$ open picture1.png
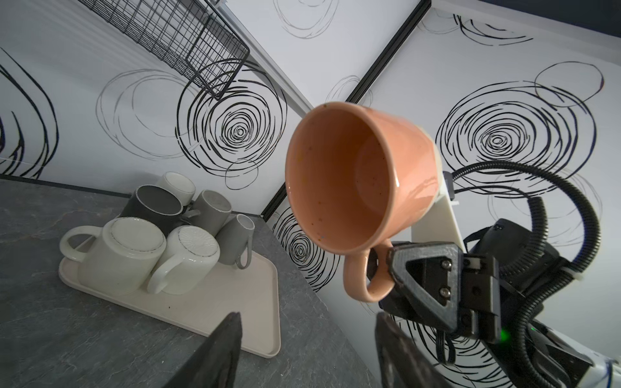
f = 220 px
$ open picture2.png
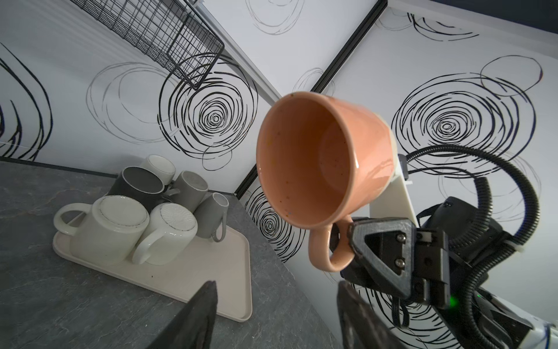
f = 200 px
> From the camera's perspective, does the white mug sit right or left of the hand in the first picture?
left
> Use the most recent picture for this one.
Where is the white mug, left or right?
left
